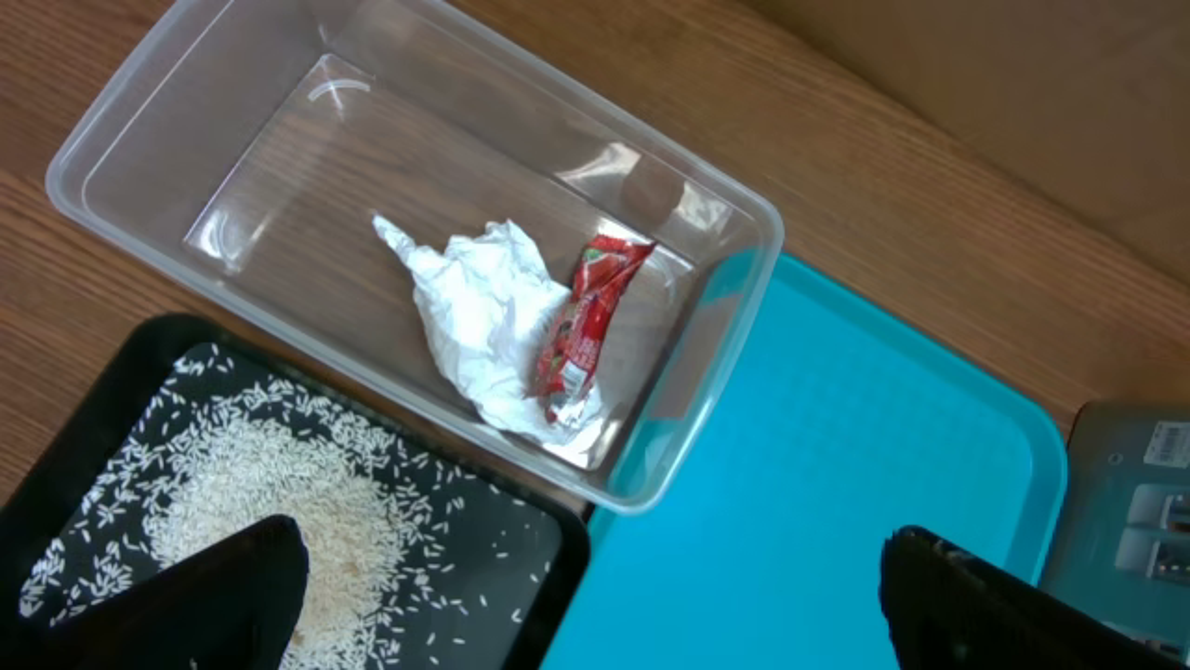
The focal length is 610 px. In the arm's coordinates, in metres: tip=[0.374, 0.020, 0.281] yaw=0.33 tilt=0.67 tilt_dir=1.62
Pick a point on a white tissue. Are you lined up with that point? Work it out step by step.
White tissue: at (489, 298)
Where the gripper would land, going straight down: (492, 475)
Gap right in the image: about -0.008 m
Gap up in the image: about 0.100 m
Image right, in the arm's axes = (cos(yaw), sin(yaw)) = (cos(0.33), sin(0.33)) = (0.946, 0.324)
Image up, in the arm's axes = (-sin(yaw), cos(yaw)) = (-0.324, 0.946)
Move = gap right * image right + gap up * image up = -0.008 * (0.946, 0.324) + 0.100 * (-0.324, 0.946) = (-0.040, 0.092) m
Goal = tip + move = (0.374, 0.020) + (-0.040, 0.092) = (0.334, 0.112) m
Distance to move = sqrt((-0.040)^2 + 0.092^2) = 0.100 m
Lined up (within 0.02 m)? 0.100 >= 0.02, so no
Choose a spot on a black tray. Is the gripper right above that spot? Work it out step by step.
Black tray: at (108, 417)
Where the gripper would land, going straight down: (492, 475)
Gap right in the image: about -0.208 m
Gap up in the image: about 0.029 m
Image right, in the arm's axes = (cos(yaw), sin(yaw)) = (cos(0.33), sin(0.33)) = (0.946, 0.324)
Image up, in the arm's axes = (-sin(yaw), cos(yaw)) = (-0.324, 0.946)
Move = gap right * image right + gap up * image up = -0.208 * (0.946, 0.324) + 0.029 * (-0.324, 0.946) = (-0.206, -0.040) m
Goal = tip + move = (0.374, 0.020) + (-0.206, -0.040) = (0.168, -0.020) m
Distance to move = sqrt((-0.206)^2 + (-0.040)^2) = 0.210 m
Lined up (within 0.02 m)? 0.210 >= 0.02, so no
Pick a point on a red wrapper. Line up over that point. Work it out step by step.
Red wrapper: at (614, 257)
Where the gripper would land, going straight down: (492, 475)
Gap right in the image: about 0.072 m
Gap up in the image: about 0.138 m
Image right, in the arm's axes = (cos(yaw), sin(yaw)) = (cos(0.33), sin(0.33)) = (0.946, 0.324)
Image up, in the arm's axes = (-sin(yaw), cos(yaw)) = (-0.324, 0.946)
Move = gap right * image right + gap up * image up = 0.072 * (0.946, 0.324) + 0.138 * (-0.324, 0.946) = (0.023, 0.154) m
Goal = tip + move = (0.374, 0.020) + (0.023, 0.154) = (0.397, 0.174) m
Distance to move = sqrt(0.023^2 + 0.154^2) = 0.156 m
Lined up to begin with (within 0.02 m)? 0.156 >= 0.02, so no
